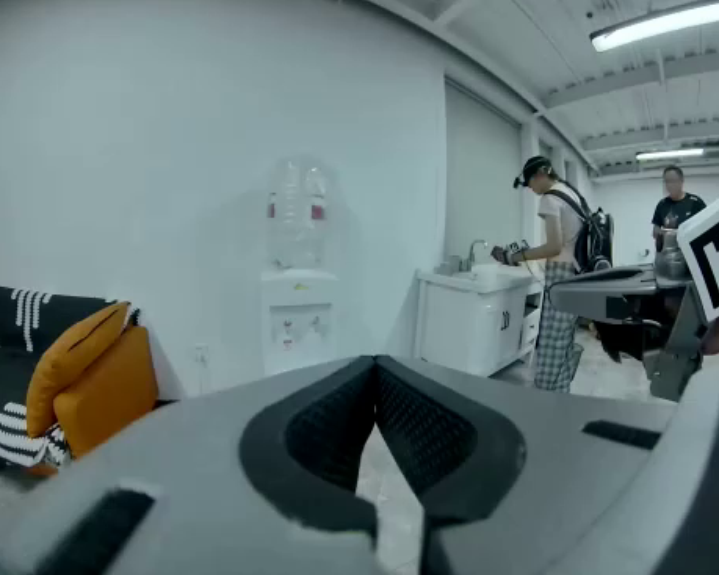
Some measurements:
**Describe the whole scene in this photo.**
A grey and black gripper fills the foreground of a white-walled room. A water dispenser with a large clear bottle stands against the wall, with orange cushions on a dark seat to the left. On the right, a person in a cap and checked trousers is at a white sink cabinet, and another person in a dark top is further back.

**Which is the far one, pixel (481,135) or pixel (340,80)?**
Pixel (481,135)

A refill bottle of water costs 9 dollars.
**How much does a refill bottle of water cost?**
A refill bottle of water costs 9 dollars.

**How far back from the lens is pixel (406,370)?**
10 cm

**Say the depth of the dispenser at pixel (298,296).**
90 cm

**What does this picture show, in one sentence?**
It shows a wide view past a gripper into a white room with a water dispenser, orange cushions, a sink and two people.

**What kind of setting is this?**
An indoor room with white walls

